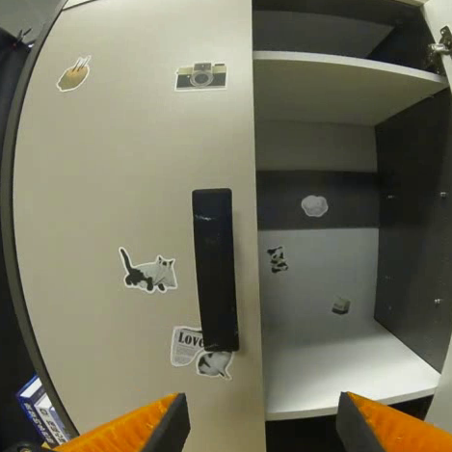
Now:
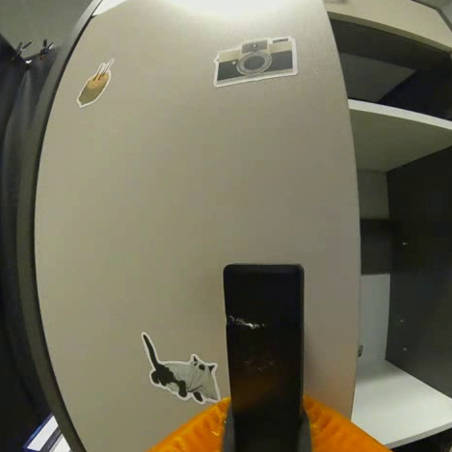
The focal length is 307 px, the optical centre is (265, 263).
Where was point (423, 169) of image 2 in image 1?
[405, 122]
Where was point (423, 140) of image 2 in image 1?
[402, 91]
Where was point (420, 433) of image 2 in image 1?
[386, 395]
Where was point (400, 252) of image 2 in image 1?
[386, 206]
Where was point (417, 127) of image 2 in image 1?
[383, 77]
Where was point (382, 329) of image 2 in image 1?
[371, 286]
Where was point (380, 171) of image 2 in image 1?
[368, 125]
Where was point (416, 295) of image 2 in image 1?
[400, 252]
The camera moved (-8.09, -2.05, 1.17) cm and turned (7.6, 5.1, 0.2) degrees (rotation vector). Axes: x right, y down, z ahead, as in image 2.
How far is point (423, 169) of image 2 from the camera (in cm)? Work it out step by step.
Match in image 1: (405, 122)
Lens distortion: too large to triangulate
Depth ≈ 44.7 cm
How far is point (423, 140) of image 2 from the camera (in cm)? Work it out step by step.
Match in image 1: (402, 91)
Lens distortion: too large to triangulate
Depth ≈ 36.9 cm
